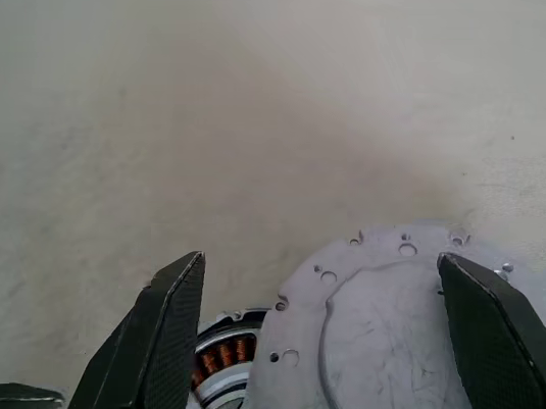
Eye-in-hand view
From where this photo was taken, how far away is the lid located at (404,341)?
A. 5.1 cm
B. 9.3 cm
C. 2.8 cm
B.
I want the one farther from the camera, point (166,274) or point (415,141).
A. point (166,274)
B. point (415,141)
B.
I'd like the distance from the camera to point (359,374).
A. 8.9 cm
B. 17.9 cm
A.
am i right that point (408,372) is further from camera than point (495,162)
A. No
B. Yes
A.
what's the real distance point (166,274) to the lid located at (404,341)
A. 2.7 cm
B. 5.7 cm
B.
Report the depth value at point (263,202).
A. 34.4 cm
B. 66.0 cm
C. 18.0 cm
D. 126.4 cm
C.
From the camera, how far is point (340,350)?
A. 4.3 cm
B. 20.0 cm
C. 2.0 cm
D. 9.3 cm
D.
